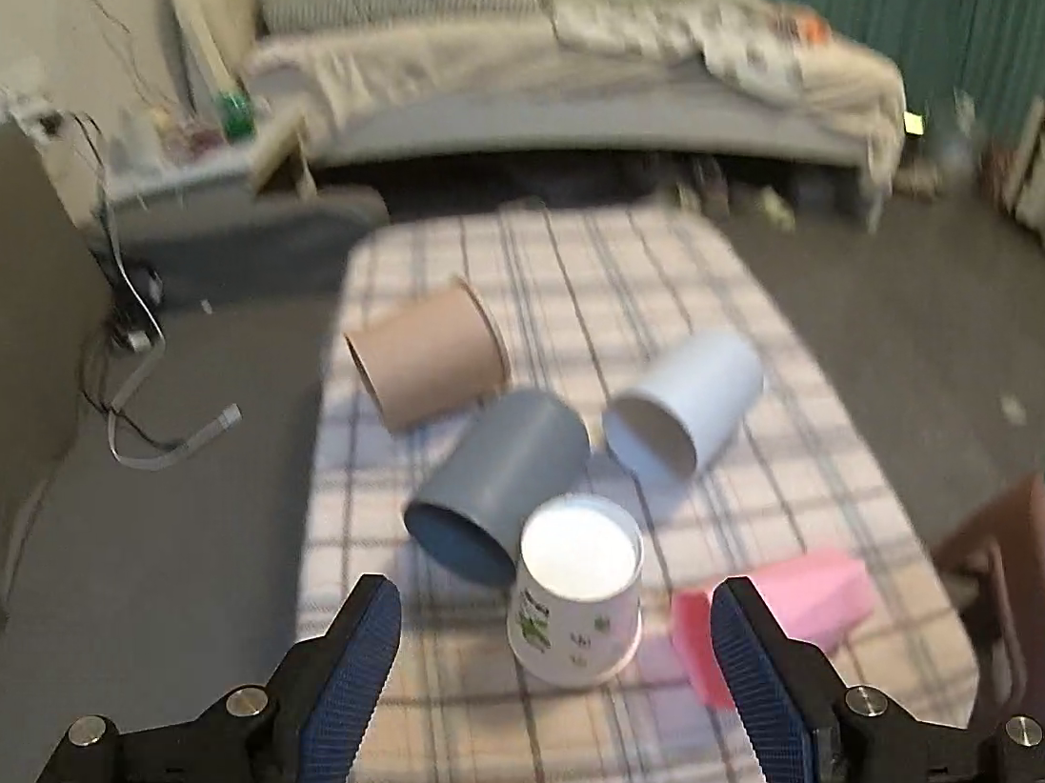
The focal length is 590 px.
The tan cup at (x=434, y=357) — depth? Its depth is about 14 inches.
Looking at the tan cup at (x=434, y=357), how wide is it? 3 inches, roughly.
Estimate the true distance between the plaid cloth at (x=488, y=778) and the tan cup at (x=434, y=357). Roughly 10 inches in a straight line.
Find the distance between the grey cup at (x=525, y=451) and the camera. Approximately 12 inches.
